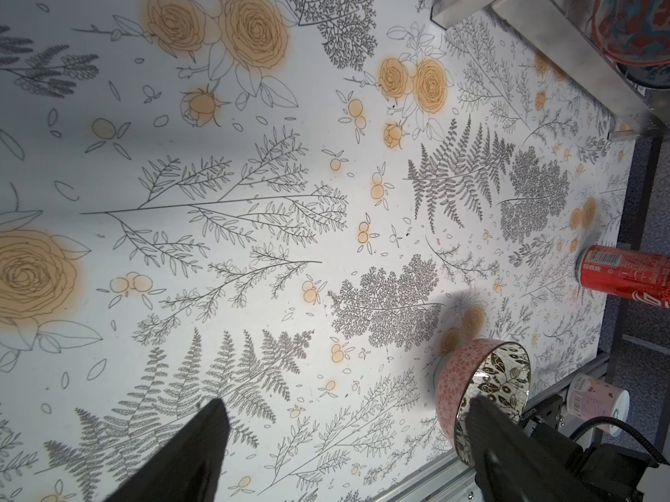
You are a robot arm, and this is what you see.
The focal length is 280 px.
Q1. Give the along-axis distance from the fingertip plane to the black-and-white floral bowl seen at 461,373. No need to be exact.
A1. Still 0.12 m.

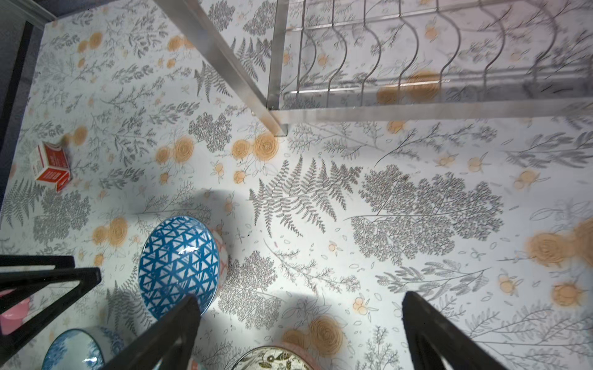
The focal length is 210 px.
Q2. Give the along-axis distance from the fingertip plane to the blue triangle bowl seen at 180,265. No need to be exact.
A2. Still 0.14 m.

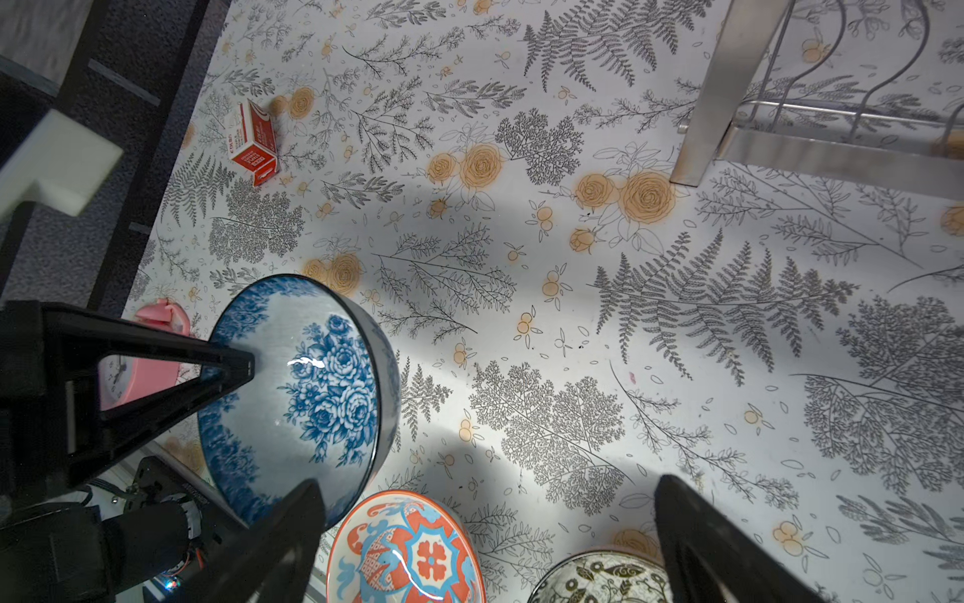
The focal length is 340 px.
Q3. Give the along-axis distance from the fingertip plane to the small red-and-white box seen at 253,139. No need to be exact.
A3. Still 0.35 m.

